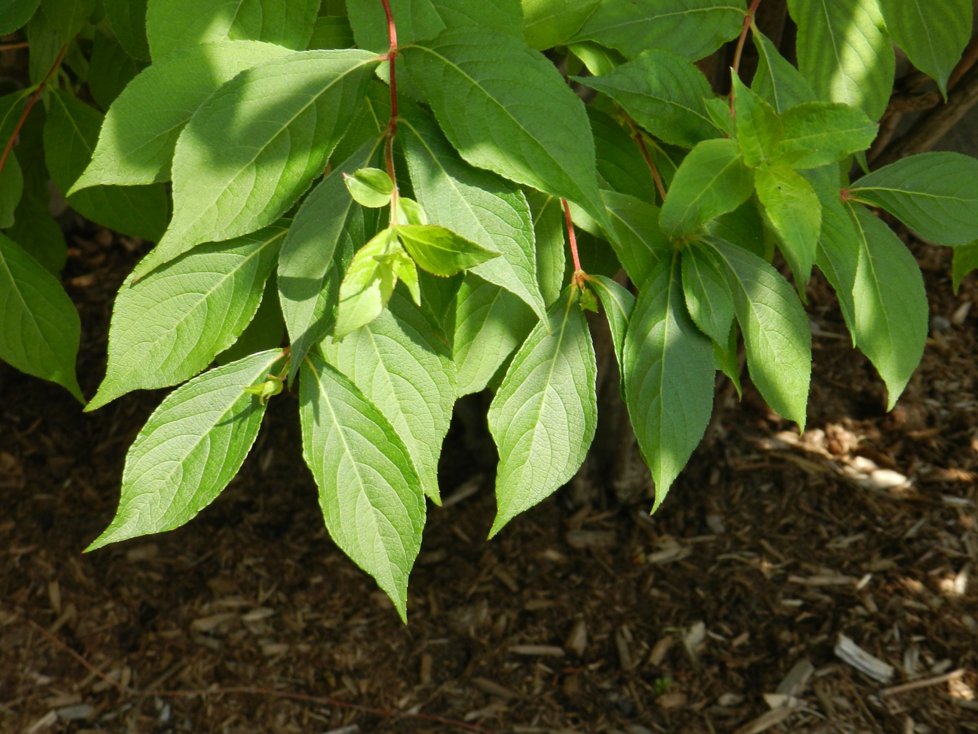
Input: How far is the light green young leaf at pixel <362, 477> from where the picture was taken?
A: 69.0 inches
B: 7.5 inches
C: 15.8 inches
D: 33.0 inches
Output: C
Input: what is distance of the red stem at pixel <571, 238> to the camera
A: 16.7 inches
B: 10.6 inches
Output: A
Input: Estimate how far the red stem at pixel <571, 238> lies from the light green young leaf at pixel <362, 477> in the physical scene.
A: 1.8 inches
B: 4.0 inches
Output: B
Input: how far away is the spot at <325, 262> from the camera in this shot
A: 9.3 inches
B: 15.0 inches
Output: B
Input: how about the spot at <676, 110>, is it farther than 10 inches from the camera
A: Yes
B: No
Output: A
Input: What is the distance between the camera and the spot at <640, 385>?
A: 3.7 inches
B: 16.0 inches
C: 33.6 inches
D: 7.7 inches
Output: B
Input: In this picture, how far from the camera is the spot at <887, 330>?
A: 17.7 inches
B: 28.8 inches
Output: A
Input: dist the spot at <887, 330> to the spot at <676, 110>?
A: 9.1 inches
B: 4.4 inches
Output: B
